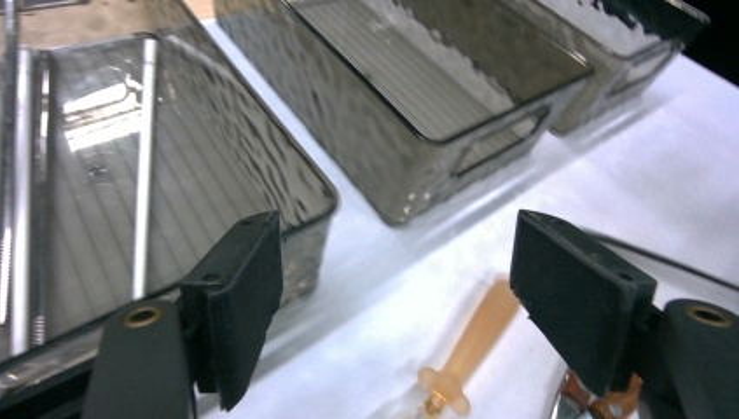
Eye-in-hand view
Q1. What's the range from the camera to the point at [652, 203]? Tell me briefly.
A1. Close to 0.294 meters.

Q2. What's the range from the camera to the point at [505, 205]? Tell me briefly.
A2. Close to 0.265 meters.

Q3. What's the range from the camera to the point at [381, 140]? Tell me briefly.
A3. Close to 0.202 meters.

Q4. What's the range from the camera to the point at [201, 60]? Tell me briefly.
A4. Close to 0.219 meters.

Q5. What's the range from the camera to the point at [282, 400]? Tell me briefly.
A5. Close to 0.171 meters.

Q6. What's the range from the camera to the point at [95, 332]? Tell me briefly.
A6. Close to 0.099 meters.

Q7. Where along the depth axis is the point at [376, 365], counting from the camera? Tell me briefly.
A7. The camera is 0.188 meters from the point at [376, 365].

